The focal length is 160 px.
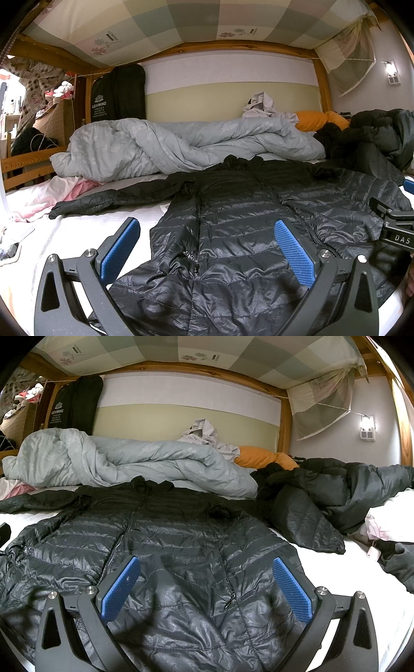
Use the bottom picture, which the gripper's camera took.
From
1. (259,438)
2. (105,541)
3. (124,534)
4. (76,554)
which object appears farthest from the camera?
(259,438)

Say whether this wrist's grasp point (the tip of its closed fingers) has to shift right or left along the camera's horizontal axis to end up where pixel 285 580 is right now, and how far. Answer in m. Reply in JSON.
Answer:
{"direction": "right", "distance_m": 0.051}

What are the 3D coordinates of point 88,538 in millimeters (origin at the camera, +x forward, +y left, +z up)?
(223, 209, -48)

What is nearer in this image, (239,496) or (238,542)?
(238,542)

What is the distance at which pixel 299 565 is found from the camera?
164 millimetres

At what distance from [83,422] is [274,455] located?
140.6 centimetres

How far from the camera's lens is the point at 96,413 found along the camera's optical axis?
816mm

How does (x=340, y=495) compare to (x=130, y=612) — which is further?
(x=340, y=495)

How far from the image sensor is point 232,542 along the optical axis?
0.902 ft

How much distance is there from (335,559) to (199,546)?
299 mm

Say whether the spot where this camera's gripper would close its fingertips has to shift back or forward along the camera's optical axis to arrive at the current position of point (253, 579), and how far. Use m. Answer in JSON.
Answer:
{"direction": "forward", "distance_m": 0.029}

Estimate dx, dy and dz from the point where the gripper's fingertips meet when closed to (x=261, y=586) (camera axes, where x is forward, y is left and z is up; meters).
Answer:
(0.018, -0.058, -0.044)

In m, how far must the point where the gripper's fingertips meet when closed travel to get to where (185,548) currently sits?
0.13

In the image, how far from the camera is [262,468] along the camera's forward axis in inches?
37.07

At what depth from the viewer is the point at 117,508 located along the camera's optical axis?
0.38 metres

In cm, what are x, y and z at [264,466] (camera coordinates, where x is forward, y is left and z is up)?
(95.0, -37.8, 28.8)

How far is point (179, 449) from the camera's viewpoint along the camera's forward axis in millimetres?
683

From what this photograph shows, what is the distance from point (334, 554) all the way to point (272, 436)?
1.14m

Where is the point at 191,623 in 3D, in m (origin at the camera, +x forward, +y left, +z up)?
(0.108, 0.013, -0.094)

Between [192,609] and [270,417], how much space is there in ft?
4.57

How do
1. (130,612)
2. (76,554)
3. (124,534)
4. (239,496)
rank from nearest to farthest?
(130,612), (76,554), (124,534), (239,496)

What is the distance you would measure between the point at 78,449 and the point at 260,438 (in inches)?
47.82

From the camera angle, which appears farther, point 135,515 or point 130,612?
point 135,515

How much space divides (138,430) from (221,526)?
97.4 cm

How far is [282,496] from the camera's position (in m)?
0.40

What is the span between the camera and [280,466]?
84.0 centimetres

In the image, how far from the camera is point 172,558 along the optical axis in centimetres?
21.1
